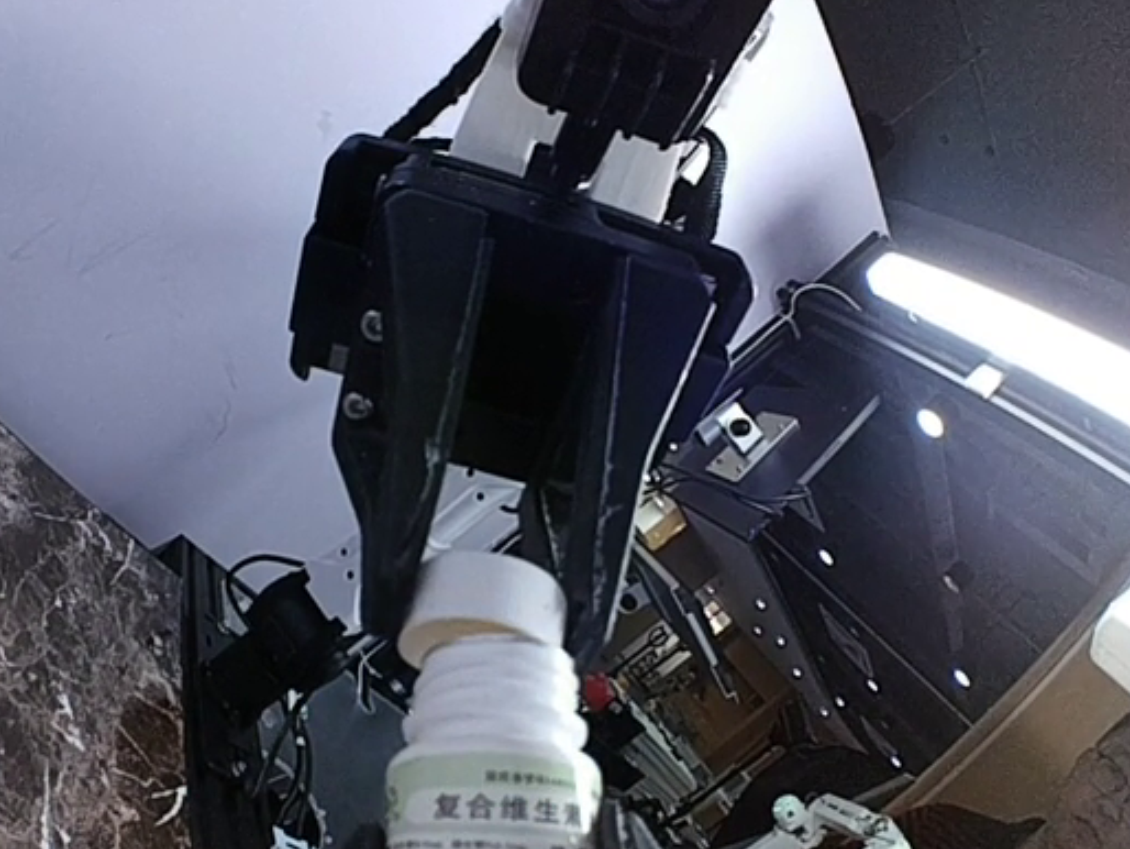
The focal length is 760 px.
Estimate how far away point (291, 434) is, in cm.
76.8
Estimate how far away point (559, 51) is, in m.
0.117
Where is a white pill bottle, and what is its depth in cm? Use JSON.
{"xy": [491, 786], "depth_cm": 8.3}
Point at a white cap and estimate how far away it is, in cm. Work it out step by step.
Pixel: (471, 594)
Opposite edges: (411, 613), (561, 590)
Size in the image = √((561 − 411)² + (613 − 590)²) = 152 px
Physical size ≈ 2.2 cm
Distance = focal length × physical size ÷ size in the image = 760 × 2.2 ÷ 152 = 11.0 cm
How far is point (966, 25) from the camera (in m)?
2.062
